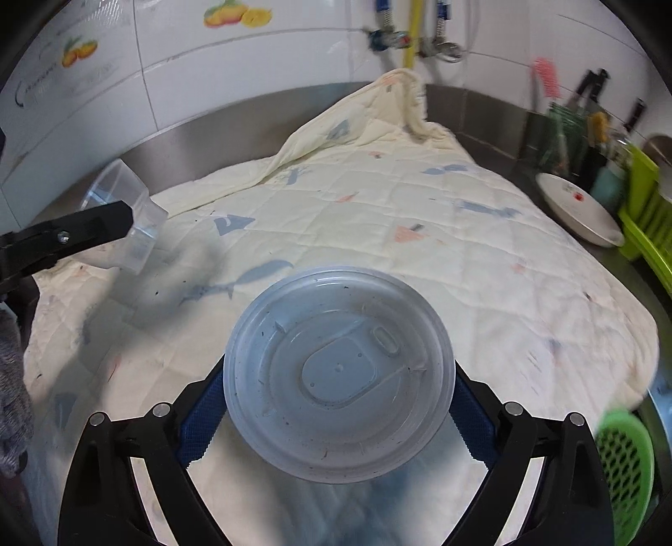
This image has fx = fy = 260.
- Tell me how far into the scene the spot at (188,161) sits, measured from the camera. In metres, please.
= 0.299
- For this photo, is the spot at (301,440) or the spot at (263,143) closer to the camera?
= spot at (301,440)
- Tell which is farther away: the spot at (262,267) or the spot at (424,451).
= spot at (262,267)
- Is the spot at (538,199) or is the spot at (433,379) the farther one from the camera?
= spot at (538,199)
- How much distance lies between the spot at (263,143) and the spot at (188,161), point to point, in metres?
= 0.118
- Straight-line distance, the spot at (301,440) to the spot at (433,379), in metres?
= 0.053
